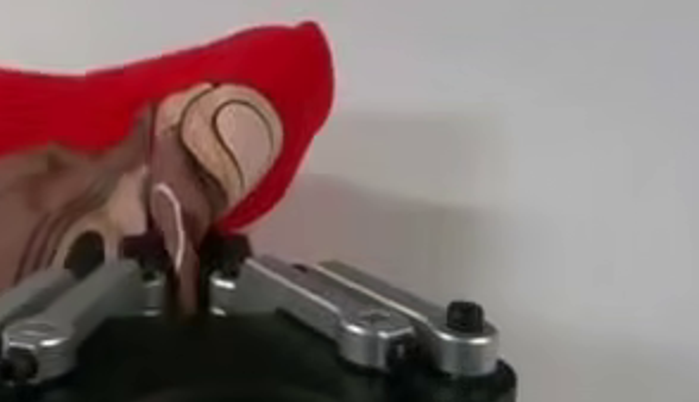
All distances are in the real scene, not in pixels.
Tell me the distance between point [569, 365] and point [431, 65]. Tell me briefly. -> Straight-line distance, point [569, 365] to point [431, 65]: 168 millimetres.
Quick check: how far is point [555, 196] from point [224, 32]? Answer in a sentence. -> Point [555, 196] and point [224, 32] are 196 millimetres apart.
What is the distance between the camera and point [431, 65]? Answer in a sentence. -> In camera coordinates, point [431, 65] has a depth of 365 millimetres.
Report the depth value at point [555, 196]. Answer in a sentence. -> From the viewpoint of this photo, point [555, 196] is 292 millimetres away.
